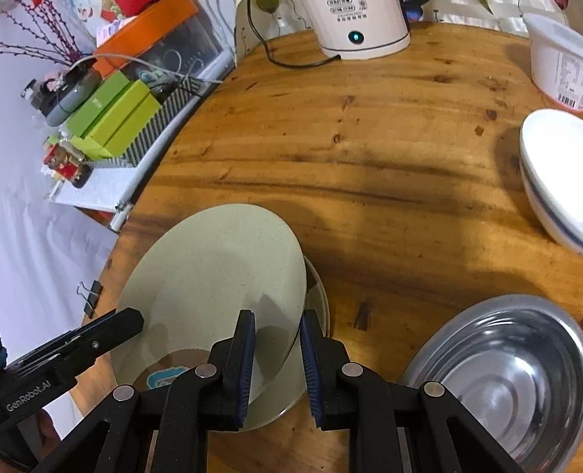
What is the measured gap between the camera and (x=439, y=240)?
6.66 inches

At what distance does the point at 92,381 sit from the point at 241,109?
41.8 centimetres

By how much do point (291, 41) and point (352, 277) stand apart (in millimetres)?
484

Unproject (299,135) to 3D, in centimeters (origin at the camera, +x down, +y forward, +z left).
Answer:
(-10.8, 27.3, -1.0)

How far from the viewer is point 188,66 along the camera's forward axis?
0.505 m

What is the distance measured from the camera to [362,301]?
17.2cm

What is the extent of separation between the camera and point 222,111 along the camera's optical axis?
0.371 m

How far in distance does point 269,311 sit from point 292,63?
1.317 ft

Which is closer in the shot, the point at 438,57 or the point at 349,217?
the point at 349,217

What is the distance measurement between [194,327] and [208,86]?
52.7 centimetres

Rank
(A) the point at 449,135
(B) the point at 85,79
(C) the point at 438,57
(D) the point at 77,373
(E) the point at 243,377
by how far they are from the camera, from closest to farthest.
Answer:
1. (E) the point at 243,377
2. (D) the point at 77,373
3. (A) the point at 449,135
4. (C) the point at 438,57
5. (B) the point at 85,79

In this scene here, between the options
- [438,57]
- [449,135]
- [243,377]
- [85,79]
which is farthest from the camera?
[85,79]

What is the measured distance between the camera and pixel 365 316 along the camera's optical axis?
0.547ft

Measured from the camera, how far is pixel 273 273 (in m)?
0.138

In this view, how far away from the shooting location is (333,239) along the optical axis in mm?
202

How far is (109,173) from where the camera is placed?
1.552 ft

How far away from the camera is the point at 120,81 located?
374mm

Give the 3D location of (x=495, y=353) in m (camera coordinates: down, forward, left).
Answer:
(0.064, 0.111, -0.118)

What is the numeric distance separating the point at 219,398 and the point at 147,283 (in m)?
0.133

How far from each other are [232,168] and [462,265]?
0.244 m

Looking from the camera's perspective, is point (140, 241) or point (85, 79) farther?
point (85, 79)

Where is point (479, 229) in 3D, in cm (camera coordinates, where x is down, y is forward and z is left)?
(-0.7, 16.0, -13.5)

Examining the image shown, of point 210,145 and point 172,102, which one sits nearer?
point 210,145
